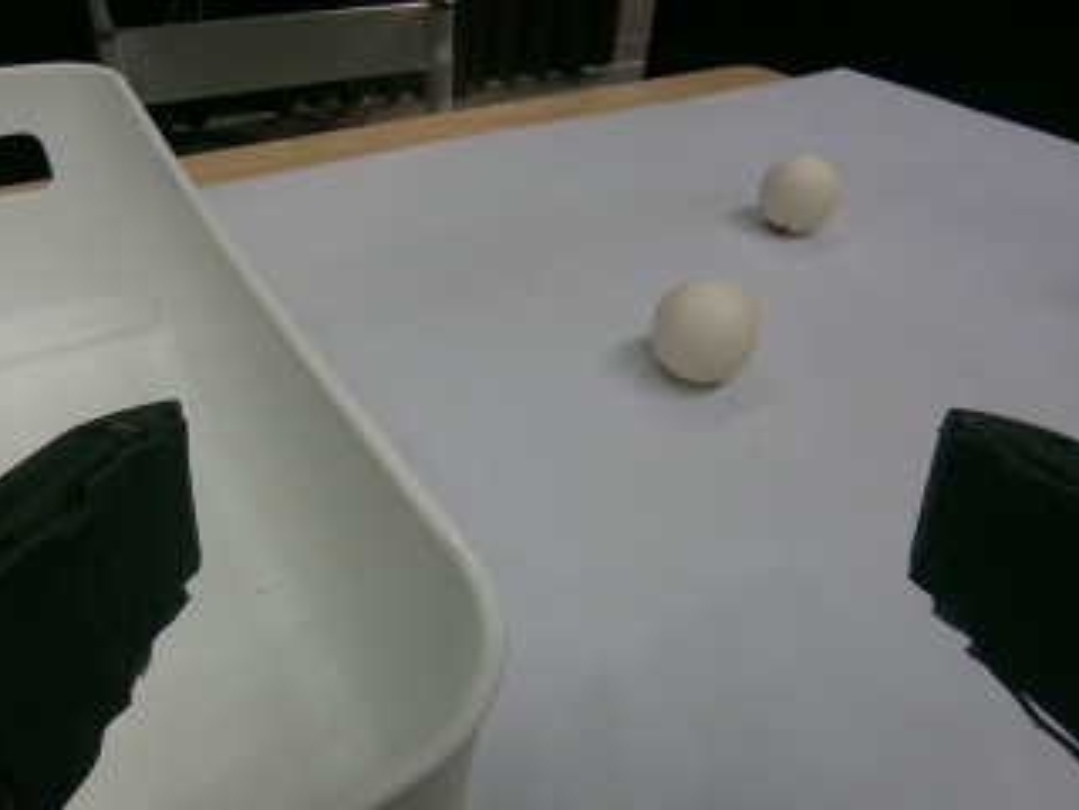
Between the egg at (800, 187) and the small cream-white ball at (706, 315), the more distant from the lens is the egg.
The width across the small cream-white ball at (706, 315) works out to 3.8 centimeters.
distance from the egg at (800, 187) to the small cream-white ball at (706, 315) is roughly 15.3 centimeters
